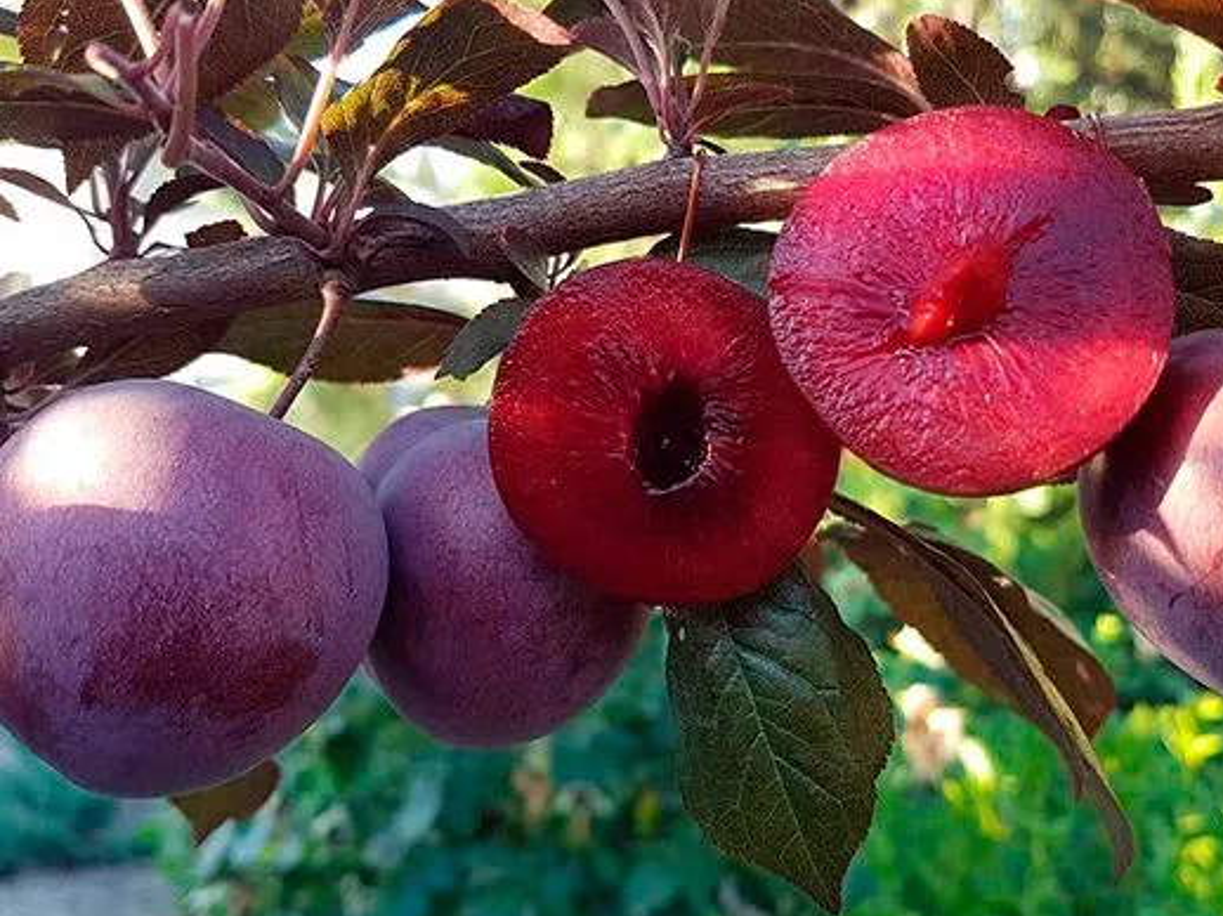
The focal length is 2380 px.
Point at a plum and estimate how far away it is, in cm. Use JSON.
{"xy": [973, 301], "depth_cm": 27.5}
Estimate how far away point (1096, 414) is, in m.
0.270
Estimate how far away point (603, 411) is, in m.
0.287
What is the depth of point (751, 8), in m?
0.346
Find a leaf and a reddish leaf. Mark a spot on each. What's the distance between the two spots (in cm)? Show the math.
Leaf: at (997, 650), depth: about 32.6 cm
Reddish leaf: at (442, 79), depth: about 31.3 cm
Difference in the image plane: about 10.7 cm
Depth difference = 32.6 - 31.3 = 1.3 cm
Straight-line distance = sqrt(difference in the image plane^2 + depth difference^2) = sqrt(10.7^2 + 1.3^2) = 10.8 cm
